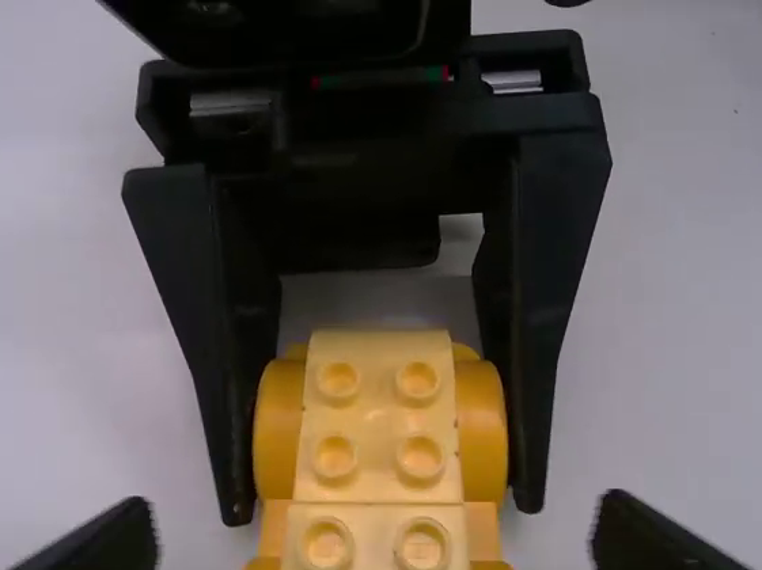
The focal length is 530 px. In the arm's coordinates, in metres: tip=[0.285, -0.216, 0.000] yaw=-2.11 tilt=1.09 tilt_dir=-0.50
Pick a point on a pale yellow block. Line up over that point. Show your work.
Pale yellow block: at (378, 441)
Spot straight below the gripper: (375, 523)
Error right in the image ~ 0.002 m
Error up in the image ~ 0.015 m
Image right, in the arm's axes = (cos(yaw), sin(yaw)) = (cos(-2.11), sin(-2.11)) = (-0.513, -0.858)
Image up, in the arm's axes = (-sin(yaw), cos(yaw)) = (0.858, -0.513)
Move = error right * image right + error up * image up = 0.002 * (-0.513, -0.858) + 0.015 * (0.858, -0.513) = (0.012, -0.009) m
Goal = tip + move = (0.285, -0.216) + (0.012, -0.009) = (0.297, -0.225) m
Distance to move = sqrt(0.012**2 + (-0.009)**2) = 0.015 m
Lined up to begin with (within 0.02 m)? 0.015 < 0.02, so yes
